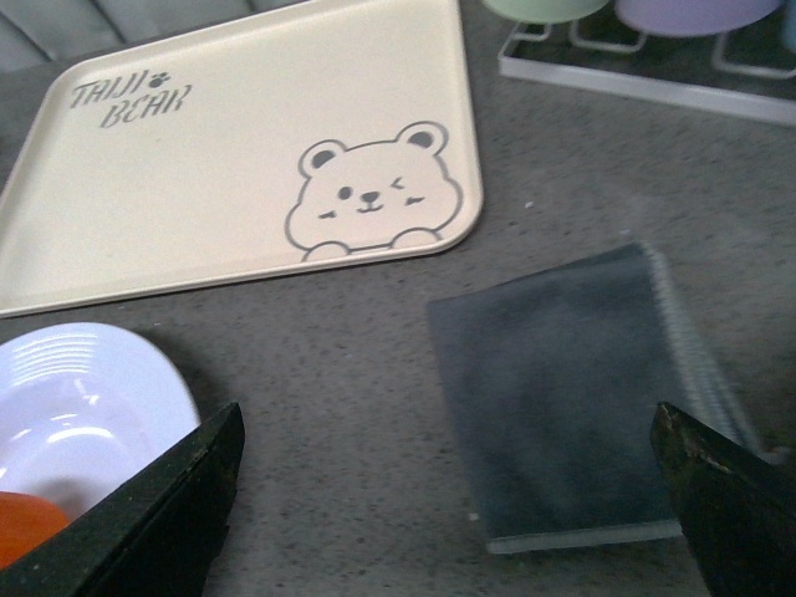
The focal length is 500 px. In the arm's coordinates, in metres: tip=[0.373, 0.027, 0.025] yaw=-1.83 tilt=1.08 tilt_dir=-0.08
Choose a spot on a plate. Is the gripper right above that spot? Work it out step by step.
Plate: at (95, 403)
Spot straight below the gripper: (513, 509)
Error right in the picture ≈ -0.234 m
Error up in the picture ≈ 0.061 m
Picture right, in the arm's axes = (cos(yaw), sin(yaw)) = (cos(-1.83), sin(-1.83)) = (-0.256, -0.967)
Picture up, in the arm's axes = (-sin(yaw), cos(yaw)) = (0.967, -0.256)
Move = error right × picture right + error up × picture up = -0.234 × (-0.256, -0.967) + 0.061 × (0.967, -0.256) = (0.119, 0.211) m
New position = tip + move = (0.373, 0.027) + (0.119, 0.211) = (0.492, 0.238) m
Distance to move = √(0.119² + 0.211²) = 0.242 m
Lined up (within 0.02 m)? 0.242 ≥ 0.02, so no
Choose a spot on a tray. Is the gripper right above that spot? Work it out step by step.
Tray: at (291, 139)
Spot straight below the gripper: (513, 509)
Error right in the picture ≈ -0.134 m
Error up in the picture ≈ 0.254 m
Picture right, in the arm's axes = (cos(yaw), sin(yaw)) = (cos(-1.83), sin(-1.83)) = (-0.256, -0.967)
Picture up, in the arm's axes = (-sin(yaw), cos(yaw)) = (0.967, -0.256)
Move = error right × picture right + error up × picture up = -0.134 × (-0.256, -0.967) + 0.254 × (0.967, -0.256) = (0.280, 0.065) m
New position = tip + move = (0.373, 0.027) + (0.280, 0.065) = (0.653, 0.092) m
Distance to move = √(0.280² + 0.065²) = 0.287 m
Lined up (within 0.02 m)? 0.287 ≥ 0.02, so no
